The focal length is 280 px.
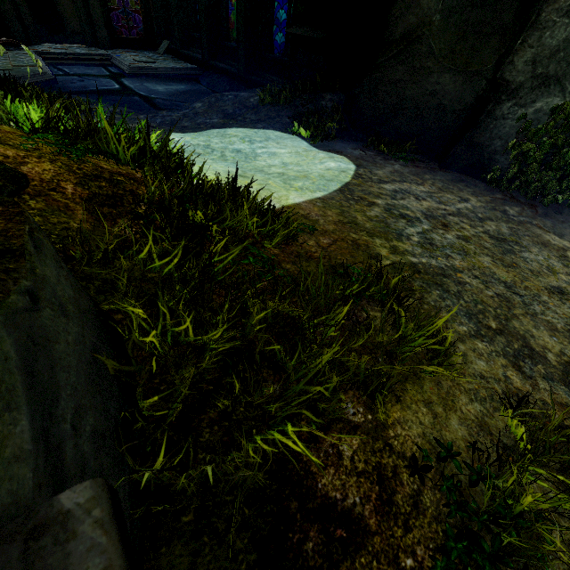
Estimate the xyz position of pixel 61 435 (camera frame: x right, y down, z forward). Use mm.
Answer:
(-580, 391, 738)

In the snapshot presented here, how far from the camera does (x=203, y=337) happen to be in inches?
52.4

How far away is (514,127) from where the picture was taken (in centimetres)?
509

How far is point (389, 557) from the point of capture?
1148 millimetres

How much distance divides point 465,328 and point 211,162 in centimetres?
458

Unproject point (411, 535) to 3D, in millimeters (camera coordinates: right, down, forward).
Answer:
(540, 1074, 1221)

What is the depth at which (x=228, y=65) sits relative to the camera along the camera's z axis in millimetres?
12023

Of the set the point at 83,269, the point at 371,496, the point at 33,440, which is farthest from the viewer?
the point at 83,269

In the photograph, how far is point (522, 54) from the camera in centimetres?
457

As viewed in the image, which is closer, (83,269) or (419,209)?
(83,269)

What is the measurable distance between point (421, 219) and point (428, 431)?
3.25m

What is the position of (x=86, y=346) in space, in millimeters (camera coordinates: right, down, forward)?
(-695, 217, 1000)

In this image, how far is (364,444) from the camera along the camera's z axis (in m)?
1.45

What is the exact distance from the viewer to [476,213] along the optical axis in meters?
4.71

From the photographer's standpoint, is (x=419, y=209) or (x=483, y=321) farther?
(x=419, y=209)

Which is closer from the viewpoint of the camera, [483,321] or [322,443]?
[322,443]

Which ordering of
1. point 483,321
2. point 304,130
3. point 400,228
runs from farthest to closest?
point 304,130 → point 400,228 → point 483,321

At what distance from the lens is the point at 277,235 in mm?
2527

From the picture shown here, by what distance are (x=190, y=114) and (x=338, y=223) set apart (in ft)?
22.8

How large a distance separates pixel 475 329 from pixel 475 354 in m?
0.32

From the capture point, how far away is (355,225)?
3432mm

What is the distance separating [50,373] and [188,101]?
38.1ft

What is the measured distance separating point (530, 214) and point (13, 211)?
22.0 feet
